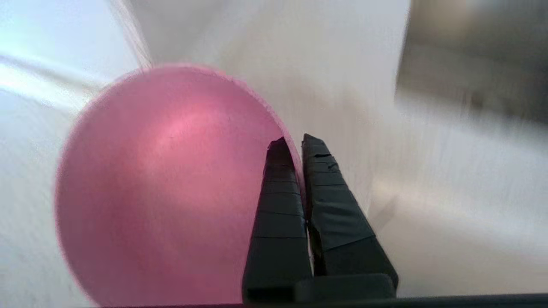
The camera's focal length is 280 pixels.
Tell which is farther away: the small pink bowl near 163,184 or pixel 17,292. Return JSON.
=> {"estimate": "pixel 17,292"}
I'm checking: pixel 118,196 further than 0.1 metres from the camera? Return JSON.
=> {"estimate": true}
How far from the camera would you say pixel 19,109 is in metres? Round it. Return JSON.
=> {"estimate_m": 0.29}
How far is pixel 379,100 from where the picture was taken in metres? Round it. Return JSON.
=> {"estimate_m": 0.30}
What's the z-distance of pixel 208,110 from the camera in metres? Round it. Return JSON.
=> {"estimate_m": 0.16}
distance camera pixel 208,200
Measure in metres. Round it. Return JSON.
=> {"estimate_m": 0.16}
